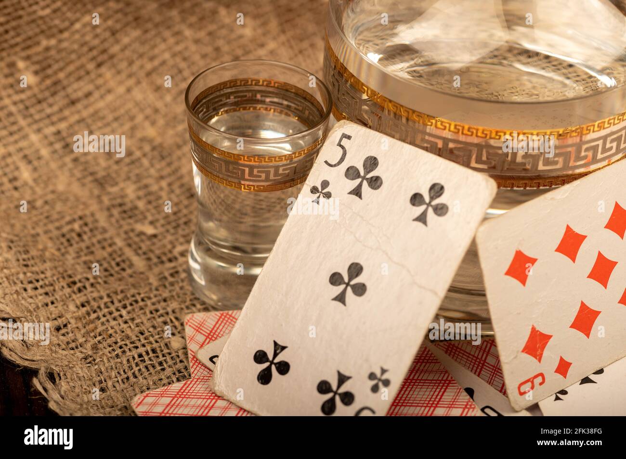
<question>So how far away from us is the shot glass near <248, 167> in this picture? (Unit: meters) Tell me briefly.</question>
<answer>It's about 0.31 m away.</answer>
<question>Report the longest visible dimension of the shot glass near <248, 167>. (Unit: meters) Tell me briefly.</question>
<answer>around 0.07 m</answer>
